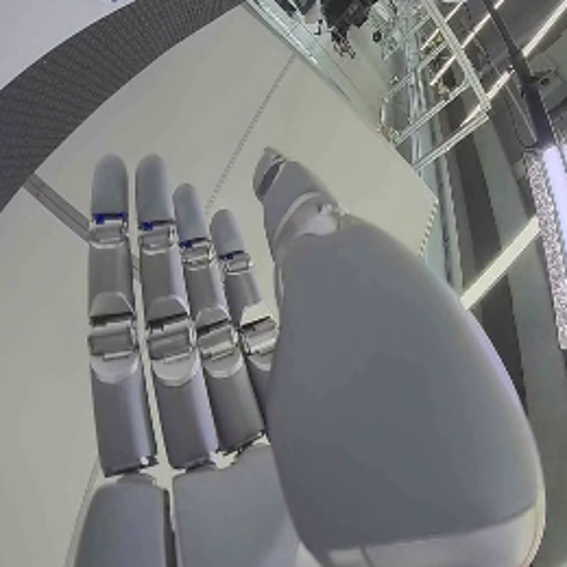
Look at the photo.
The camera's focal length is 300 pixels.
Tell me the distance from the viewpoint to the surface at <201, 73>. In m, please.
1.111m
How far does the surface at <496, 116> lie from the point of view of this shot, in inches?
97.4in
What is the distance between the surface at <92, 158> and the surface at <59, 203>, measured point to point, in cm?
19.0cm
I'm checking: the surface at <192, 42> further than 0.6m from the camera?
Yes
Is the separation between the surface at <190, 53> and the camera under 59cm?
No
